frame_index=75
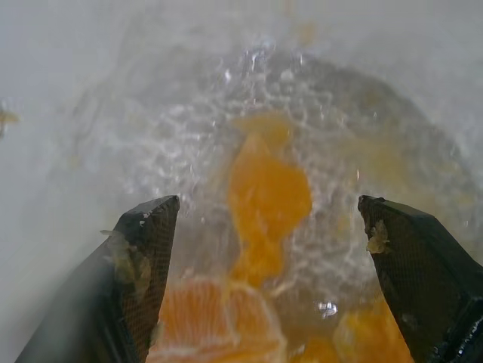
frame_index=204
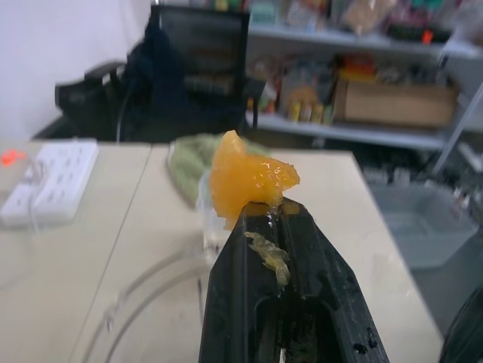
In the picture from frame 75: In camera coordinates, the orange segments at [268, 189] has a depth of 11.5 centimeters.
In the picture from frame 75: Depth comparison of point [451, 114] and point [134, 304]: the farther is point [451, 114].
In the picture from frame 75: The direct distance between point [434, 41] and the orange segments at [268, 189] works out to 8.1 centimeters.
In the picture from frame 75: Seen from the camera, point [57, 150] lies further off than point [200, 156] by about 2.2 centimeters.
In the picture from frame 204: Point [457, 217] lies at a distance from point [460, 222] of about 2.5 centimeters.
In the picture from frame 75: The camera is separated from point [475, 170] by 10.4 centimeters.
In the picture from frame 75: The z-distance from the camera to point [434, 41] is 10.6 centimeters.
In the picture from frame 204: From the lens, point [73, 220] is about 40.3 centimeters away.
